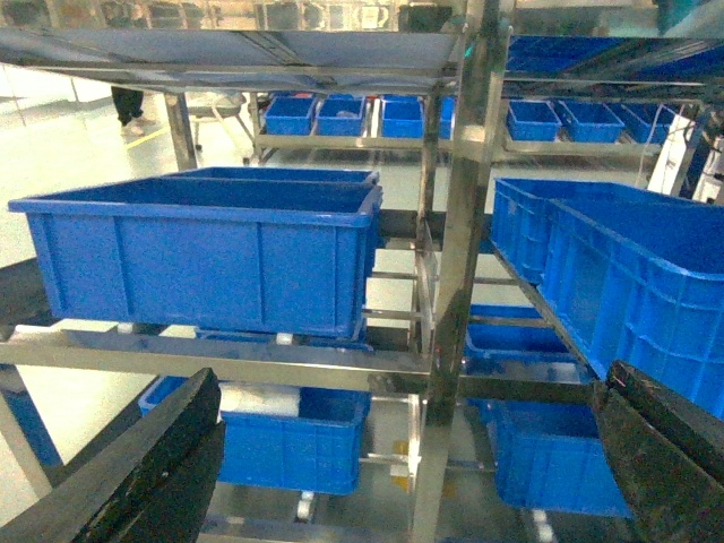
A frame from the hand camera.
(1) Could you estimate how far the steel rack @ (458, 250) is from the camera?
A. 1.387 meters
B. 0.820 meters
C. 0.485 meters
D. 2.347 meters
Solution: C
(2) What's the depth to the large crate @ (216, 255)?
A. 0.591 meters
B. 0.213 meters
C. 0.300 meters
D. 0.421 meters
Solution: A
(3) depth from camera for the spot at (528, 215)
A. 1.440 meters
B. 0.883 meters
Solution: B
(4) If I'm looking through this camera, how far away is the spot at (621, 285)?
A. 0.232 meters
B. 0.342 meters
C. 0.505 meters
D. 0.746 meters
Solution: C
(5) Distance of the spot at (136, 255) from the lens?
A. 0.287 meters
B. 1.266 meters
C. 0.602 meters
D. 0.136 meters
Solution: C
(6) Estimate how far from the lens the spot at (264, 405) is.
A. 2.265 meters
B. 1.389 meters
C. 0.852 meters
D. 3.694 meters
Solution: C
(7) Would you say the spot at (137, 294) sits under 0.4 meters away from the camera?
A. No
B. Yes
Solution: A
